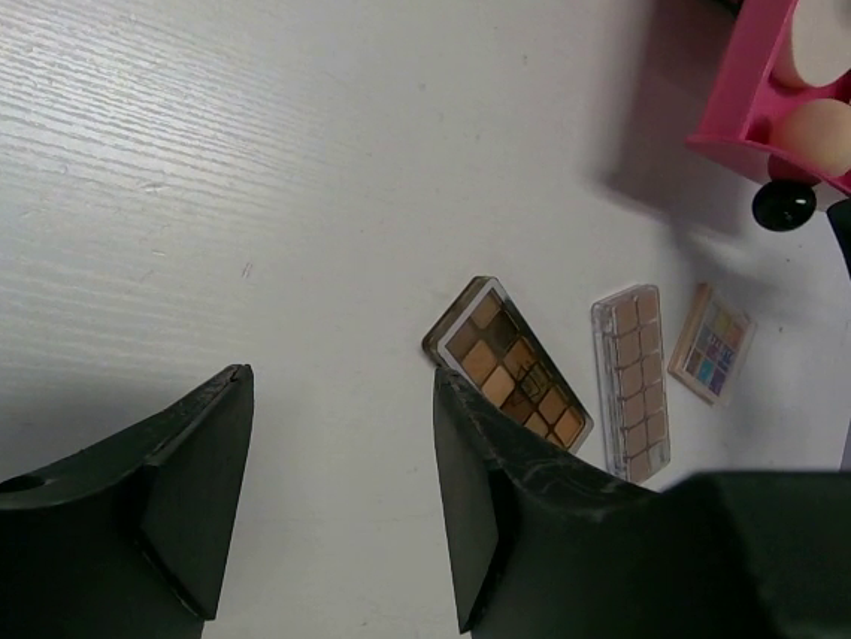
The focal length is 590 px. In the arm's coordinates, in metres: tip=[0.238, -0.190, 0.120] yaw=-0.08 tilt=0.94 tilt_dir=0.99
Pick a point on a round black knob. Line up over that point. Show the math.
Round black knob: pixel (783, 206)
Spot straight below the gripper: (204, 332)
Offset right in the image: about 0.299 m
Offset up in the image: about 0.059 m
Image right, in the arm's axes = (cos(yaw), sin(yaw)) = (cos(-0.08), sin(-0.08)) = (0.997, -0.080)
Image up, in the arm's axes = (-sin(yaw), cos(yaw)) = (0.080, 0.997)
Move = offset right * image right + offset up * image up = 0.299 * (0.997, -0.080) + 0.059 * (0.080, 0.997) = (0.303, 0.035) m
New position = tip + move = (0.238, -0.190) + (0.303, 0.035) = (0.541, -0.155) m
Length of the move = sqrt(0.303^2 + 0.035^2) = 0.305 m
Lined up already (within 0.02 m)? 0.305 >= 0.02, so no
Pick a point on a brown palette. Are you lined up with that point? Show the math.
Brown palette: pixel (481, 338)
Spot straight below the gripper: (204, 332)
Offset right in the image: about 0.144 m
Offset up in the image: about -0.011 m
Image right, in the arm's axes = (cos(yaw), sin(yaw)) = (cos(-0.08), sin(-0.08)) = (0.997, -0.080)
Image up, in the arm's axes = (-sin(yaw), cos(yaw)) = (0.080, 0.997)
Move = offset right * image right + offset up * image up = 0.144 * (0.997, -0.080) + (-0.011) * (0.080, 0.997) = (0.143, -0.022) m
New position = tip + move = (0.238, -0.190) + (0.143, -0.022) = (0.381, -0.212) m
Length of the move = sqrt(0.143^2 + (-0.022)^2) = 0.145 m
Lined up (within 0.02 m)? 0.145 >= 0.02, so no
